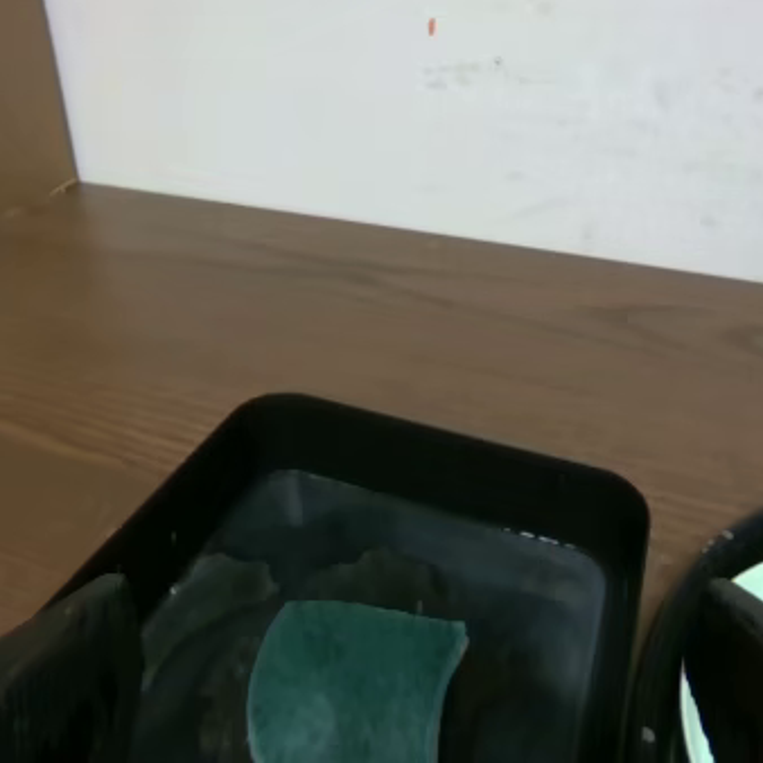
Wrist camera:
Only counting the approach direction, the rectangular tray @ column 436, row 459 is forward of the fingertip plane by 0.210 m.
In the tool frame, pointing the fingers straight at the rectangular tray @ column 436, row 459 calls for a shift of 0.009 m right and 0.117 m down.
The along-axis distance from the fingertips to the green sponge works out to 0.093 m.
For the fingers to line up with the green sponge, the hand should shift 0.021 m left.
